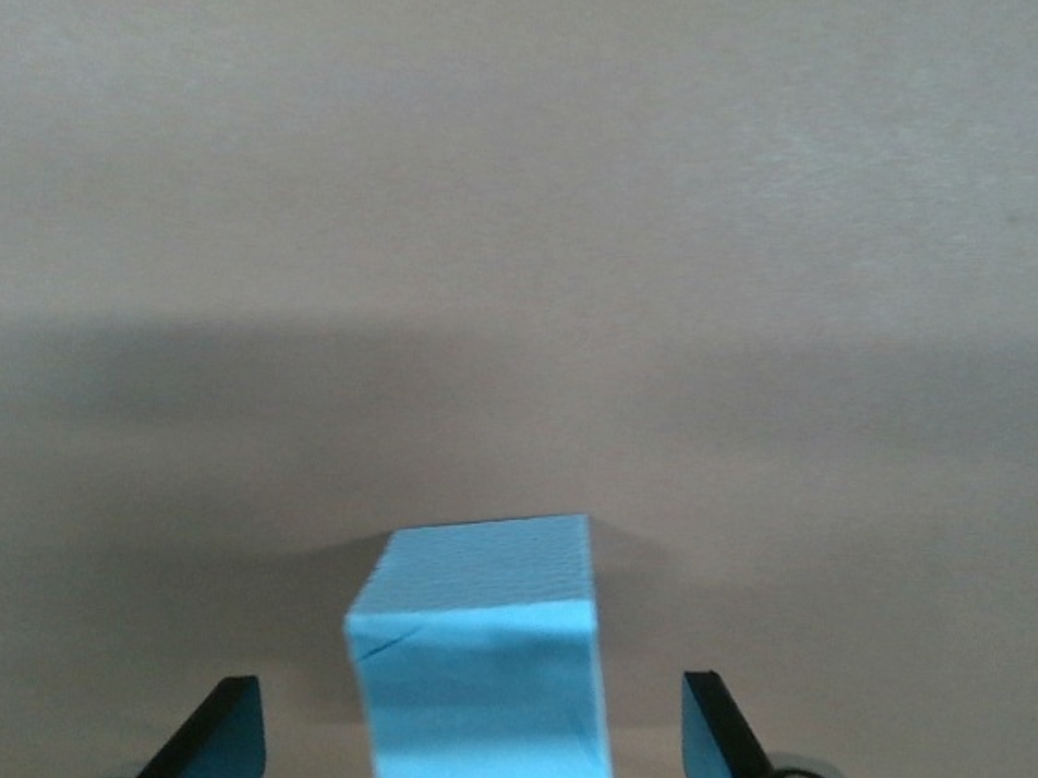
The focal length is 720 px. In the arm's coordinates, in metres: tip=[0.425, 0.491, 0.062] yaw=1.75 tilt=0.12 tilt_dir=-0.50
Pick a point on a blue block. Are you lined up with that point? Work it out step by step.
Blue block: pixel (472, 620)
Where the gripper would land: (473, 688)
Gap right in the picture ≈ 0.000 m
Gap up in the picture ≈ 0.017 m
Picture right, in the arm's axes = (cos(yaw), sin(yaw)) = (cos(1.75), sin(1.75)) = (-0.178, 0.984)
Picture up, in the arm's axes = (-sin(yaw), cos(yaw)) = (-0.984, -0.178)
Move = gap right × picture right + gap up × picture up = 0.000 × (-0.178, 0.984) + 0.017 × (-0.984, -0.178) = (-0.017, -0.003) m
New position = tip + move = (0.425, 0.491) + (-0.017, -0.003) = (0.408, 0.488) m
Length of the move = √((-0.017)² + (-0.003)²) = 0.017 m
Lined up (within 0.02 m)? 0.017 < 0.02, so yes
